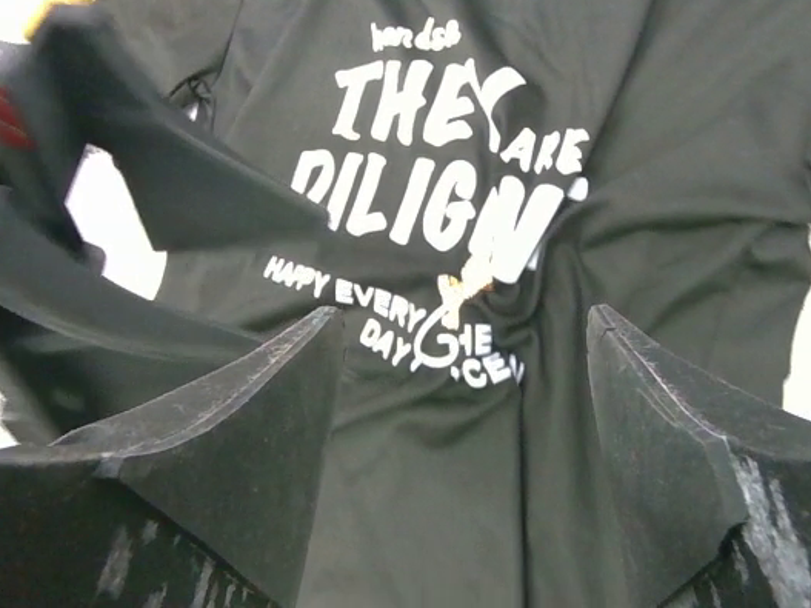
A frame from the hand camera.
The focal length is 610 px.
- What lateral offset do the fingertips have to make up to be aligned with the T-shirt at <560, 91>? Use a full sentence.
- The side offset from the fingertips to the T-shirt at <560, 91> works out to 4.3 centimeters right.
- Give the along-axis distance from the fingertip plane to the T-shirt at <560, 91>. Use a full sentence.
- The axial distance from the jaws to the T-shirt at <560, 91> is 16.6 centimeters.
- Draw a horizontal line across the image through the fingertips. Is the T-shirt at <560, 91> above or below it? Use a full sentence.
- In the image, the T-shirt at <560, 91> is above the fingertips.
